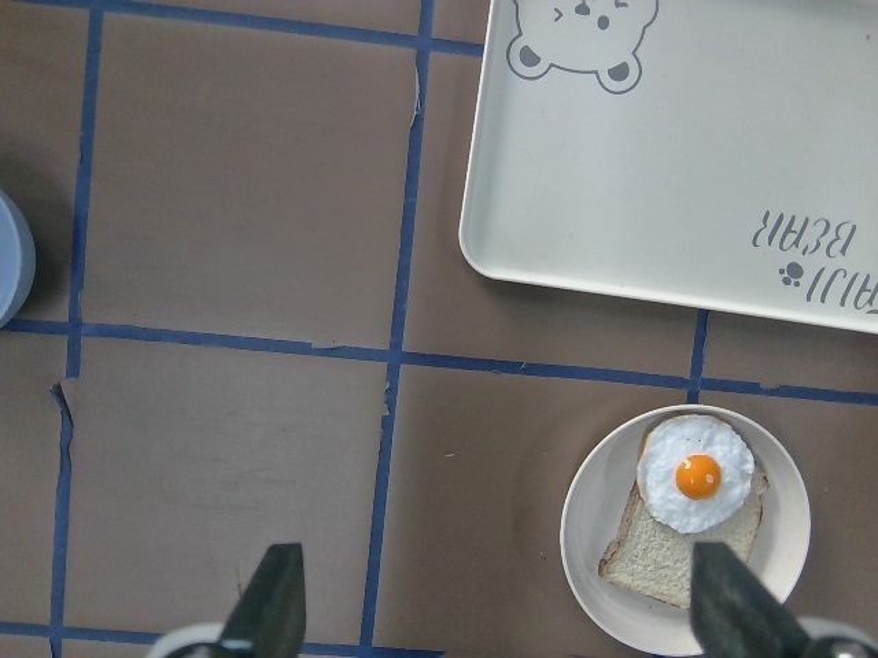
Give the distance from the end effector fingertips to the plate at (653, 627).
42 cm

How much do the fingers need to go left or right to get in line with the fried egg at (696, 465)?
18 cm to the right

Could you tell me the side and height adjustment to line the gripper up with the bread at (648, 561)?
15 cm to the right, 16 cm down

What forward advance puts the fingertips level with the bread at (648, 561)?
32 cm

What distance is the fried egg at (696, 465) from the camera at?
48 cm

